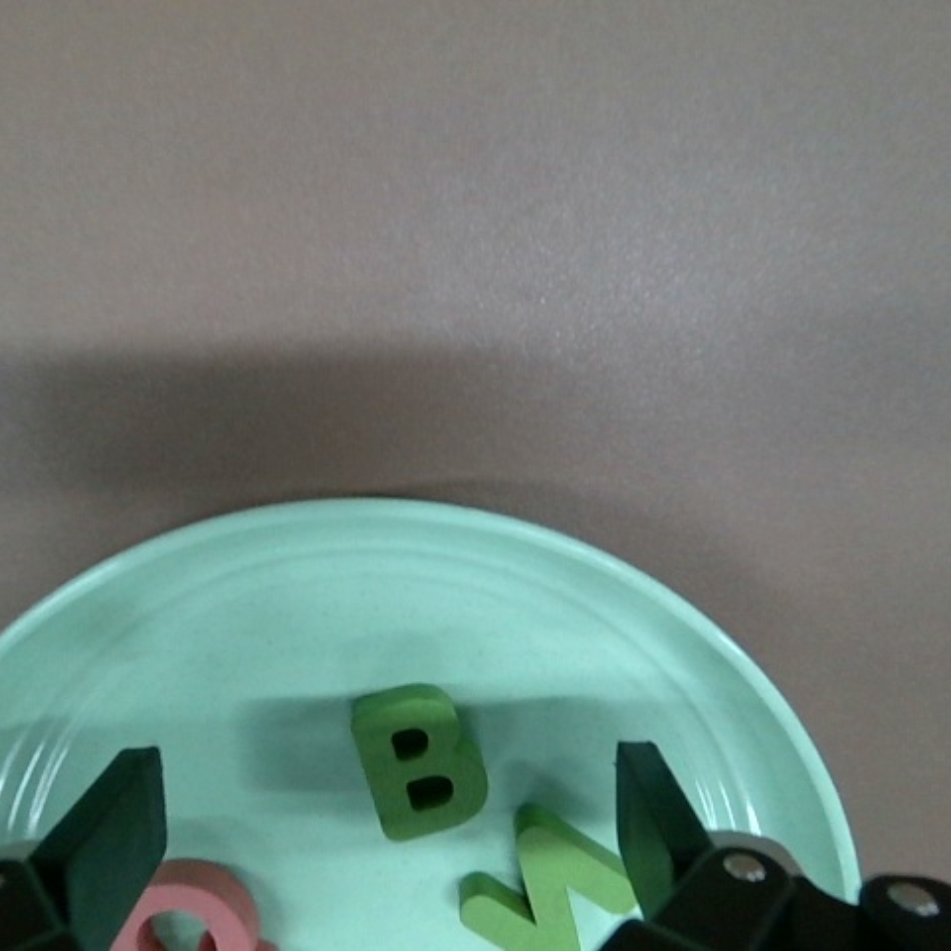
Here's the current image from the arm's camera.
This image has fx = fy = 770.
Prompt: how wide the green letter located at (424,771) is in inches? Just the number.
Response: 0.9

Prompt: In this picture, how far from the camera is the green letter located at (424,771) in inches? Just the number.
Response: 6.3

